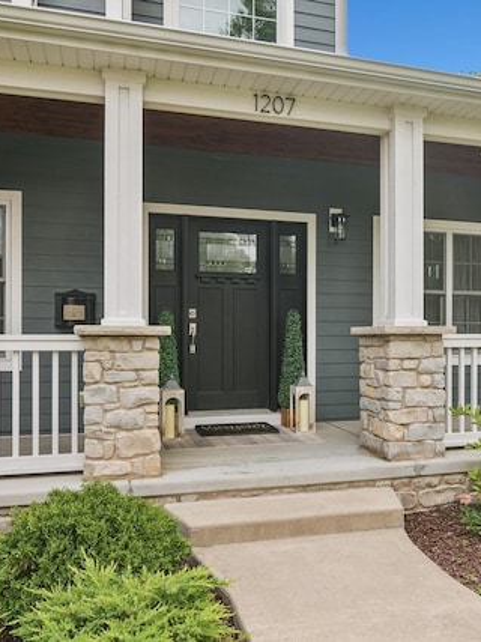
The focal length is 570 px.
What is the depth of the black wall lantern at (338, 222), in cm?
568.8
